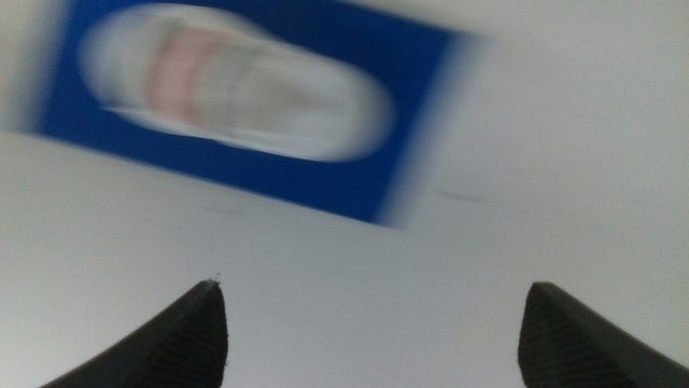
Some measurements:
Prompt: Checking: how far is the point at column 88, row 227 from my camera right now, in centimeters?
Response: 25.7 centimeters.

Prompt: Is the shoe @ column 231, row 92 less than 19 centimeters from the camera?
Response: No.

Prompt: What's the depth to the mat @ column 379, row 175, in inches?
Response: 9.8 inches.

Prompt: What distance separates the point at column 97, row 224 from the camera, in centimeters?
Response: 25.6 centimeters.

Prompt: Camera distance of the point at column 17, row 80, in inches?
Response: 9.5 inches.

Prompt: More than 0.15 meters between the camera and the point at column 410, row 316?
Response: Yes.

